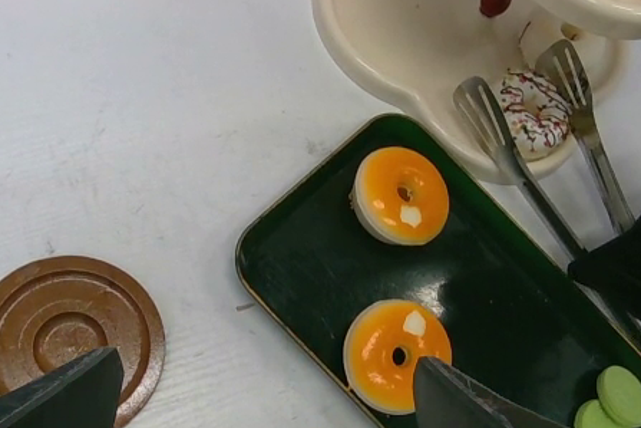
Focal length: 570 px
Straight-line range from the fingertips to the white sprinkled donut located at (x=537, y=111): 37.0 centimeters.
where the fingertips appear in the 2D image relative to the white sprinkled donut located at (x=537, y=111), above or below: Below.
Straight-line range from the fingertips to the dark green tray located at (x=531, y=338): 31.4 centimeters.
